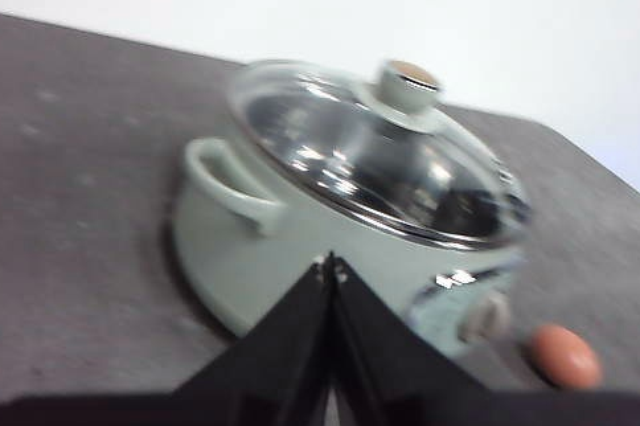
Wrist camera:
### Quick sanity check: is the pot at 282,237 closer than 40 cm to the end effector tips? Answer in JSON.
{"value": true}

